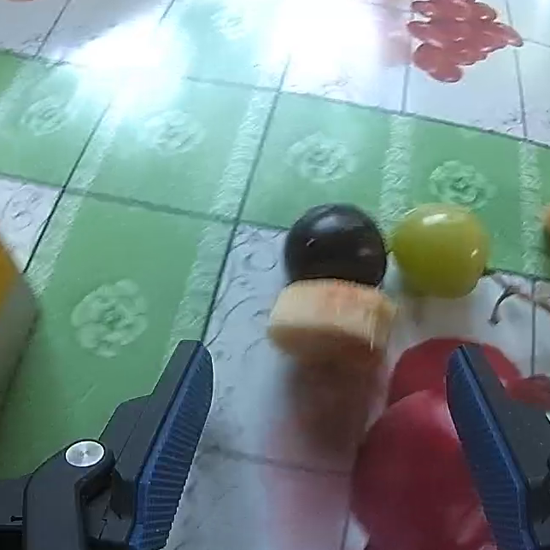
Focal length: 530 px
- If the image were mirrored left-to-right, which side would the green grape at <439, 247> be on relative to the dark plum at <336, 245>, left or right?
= left
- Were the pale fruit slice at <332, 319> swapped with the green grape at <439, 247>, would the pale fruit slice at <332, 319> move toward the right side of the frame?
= yes
